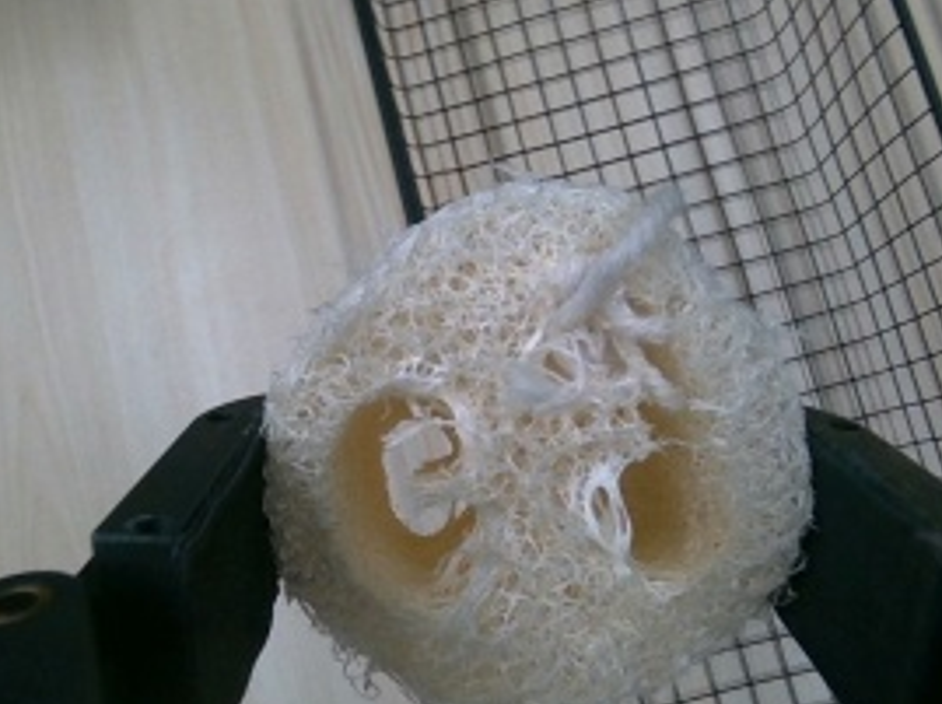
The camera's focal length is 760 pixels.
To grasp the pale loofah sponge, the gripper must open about 6 cm.
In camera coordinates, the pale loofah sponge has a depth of 7 cm.
